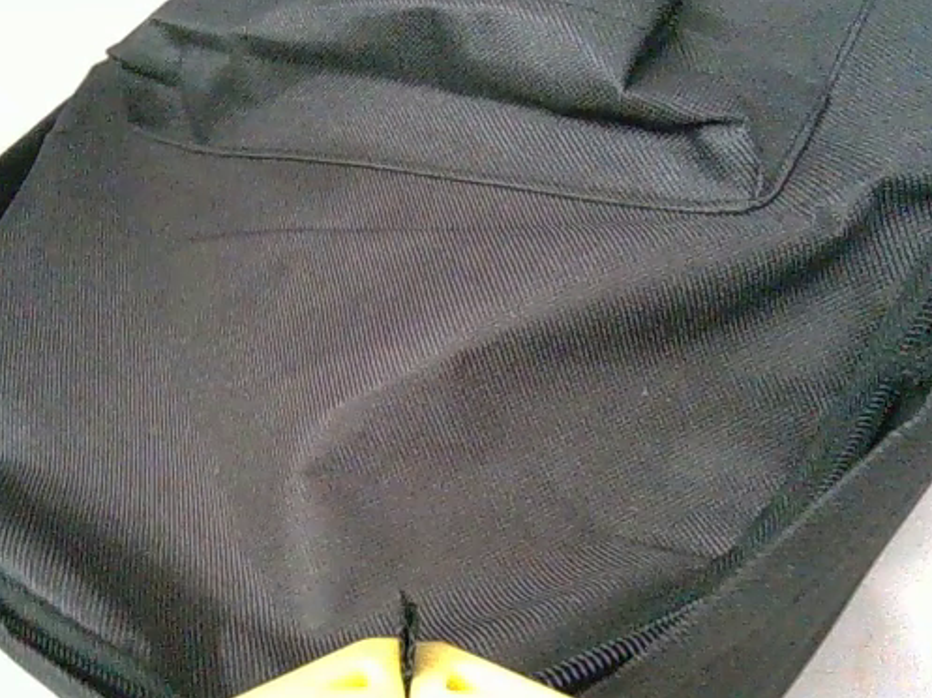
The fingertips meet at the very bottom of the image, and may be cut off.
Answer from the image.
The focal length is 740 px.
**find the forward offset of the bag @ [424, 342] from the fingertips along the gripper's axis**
~12.6 cm

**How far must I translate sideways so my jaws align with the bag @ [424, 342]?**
right: 0.4 cm

